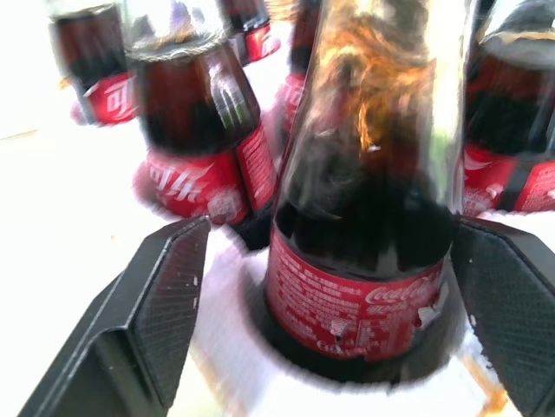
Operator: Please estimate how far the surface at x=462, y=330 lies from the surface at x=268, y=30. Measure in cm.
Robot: 20.6 centimeters
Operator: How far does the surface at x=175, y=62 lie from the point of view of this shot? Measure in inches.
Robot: 4.5 inches
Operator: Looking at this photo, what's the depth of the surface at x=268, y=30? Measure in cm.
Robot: 22.4 centimeters
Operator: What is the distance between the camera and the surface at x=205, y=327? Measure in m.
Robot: 0.084 meters
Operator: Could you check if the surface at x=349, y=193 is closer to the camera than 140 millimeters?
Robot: Yes
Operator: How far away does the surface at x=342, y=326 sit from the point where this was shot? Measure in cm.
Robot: 8.8 centimeters
